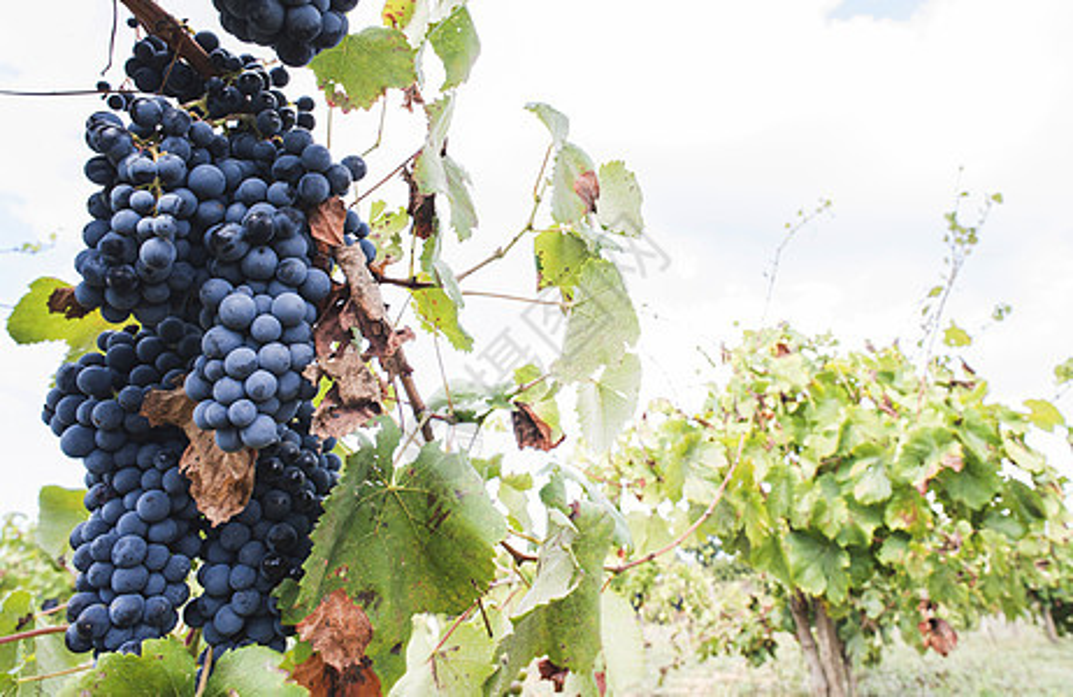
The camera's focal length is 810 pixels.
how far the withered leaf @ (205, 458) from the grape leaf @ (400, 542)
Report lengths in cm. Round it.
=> 9
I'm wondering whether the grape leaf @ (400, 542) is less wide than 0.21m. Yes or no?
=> Yes.
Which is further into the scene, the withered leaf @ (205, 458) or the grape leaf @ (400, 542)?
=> grape leaf
